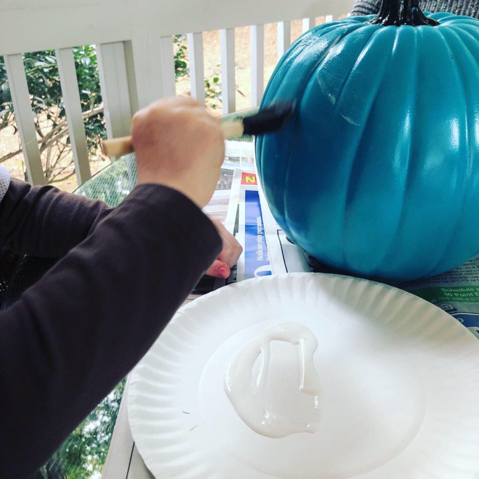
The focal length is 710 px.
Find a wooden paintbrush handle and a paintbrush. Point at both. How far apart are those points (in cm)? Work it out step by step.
Wooden paintbrush handle: at (127, 144), depth ≈ 53.9 cm
Paintbrush: at (228, 128), depth ≈ 54.3 cm
Offset across the image ≈ 7.8 cm
Depth offset = 54.3 - 53.9 = 0.4 cm
Distance = √(offset across the image² + depth offset²) = √(7.8² + 0.4²) = 7.8 cm
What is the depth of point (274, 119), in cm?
56.8
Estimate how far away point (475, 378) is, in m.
0.508
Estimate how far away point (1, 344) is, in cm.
44.7
